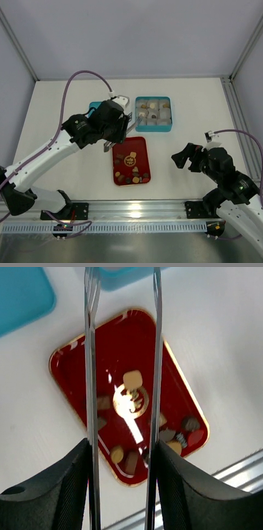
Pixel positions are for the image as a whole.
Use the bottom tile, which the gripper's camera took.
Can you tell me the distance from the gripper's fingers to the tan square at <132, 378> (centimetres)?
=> 22.3 centimeters
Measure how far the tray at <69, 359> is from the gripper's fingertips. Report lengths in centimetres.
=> 24.5 centimeters
